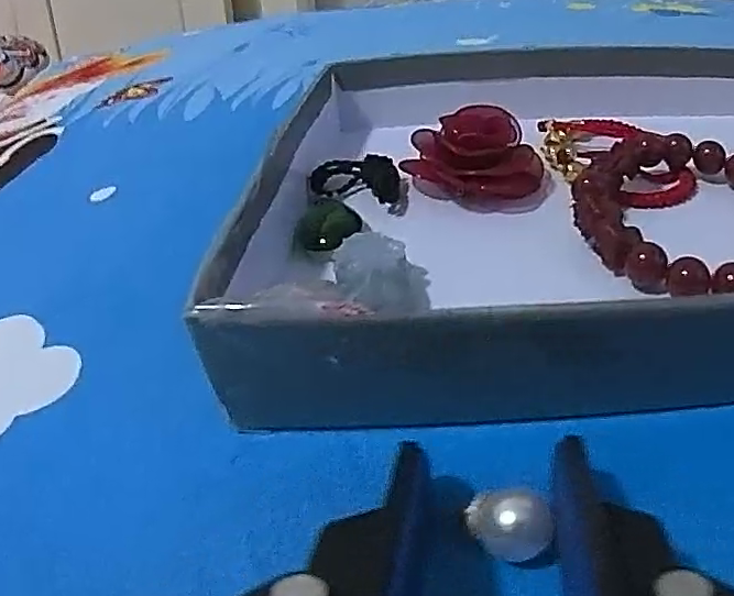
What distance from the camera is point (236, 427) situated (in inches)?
6.03

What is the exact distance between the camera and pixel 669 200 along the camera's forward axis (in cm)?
20.0

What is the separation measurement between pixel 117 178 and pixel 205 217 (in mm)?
77

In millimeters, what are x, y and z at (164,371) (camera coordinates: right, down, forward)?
(-55, 19, 177)

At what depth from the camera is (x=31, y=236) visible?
10.35 inches

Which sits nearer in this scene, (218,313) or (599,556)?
(599,556)

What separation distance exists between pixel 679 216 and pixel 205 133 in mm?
224

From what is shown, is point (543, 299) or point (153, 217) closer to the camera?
point (543, 299)

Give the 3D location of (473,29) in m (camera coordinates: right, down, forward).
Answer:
(0.065, -0.175, 0.414)

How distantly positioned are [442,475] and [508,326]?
34mm

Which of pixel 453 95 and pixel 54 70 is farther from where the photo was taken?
pixel 54 70

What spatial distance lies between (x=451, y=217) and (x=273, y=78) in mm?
210

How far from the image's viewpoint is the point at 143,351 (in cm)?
18.6

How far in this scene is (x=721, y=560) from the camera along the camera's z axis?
0.105m

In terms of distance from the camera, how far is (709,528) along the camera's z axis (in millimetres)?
111

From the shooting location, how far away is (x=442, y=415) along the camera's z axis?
14.3 cm

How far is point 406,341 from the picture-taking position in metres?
0.130

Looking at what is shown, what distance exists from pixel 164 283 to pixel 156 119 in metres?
0.174

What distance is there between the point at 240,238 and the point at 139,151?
18.1 cm

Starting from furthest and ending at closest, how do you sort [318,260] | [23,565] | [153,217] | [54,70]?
[54,70] > [153,217] > [318,260] > [23,565]

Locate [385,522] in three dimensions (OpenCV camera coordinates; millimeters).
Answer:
(2, 32, 94)

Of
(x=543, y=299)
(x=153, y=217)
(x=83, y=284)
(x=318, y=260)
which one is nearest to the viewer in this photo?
(x=543, y=299)

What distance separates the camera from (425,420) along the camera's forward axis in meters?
0.144
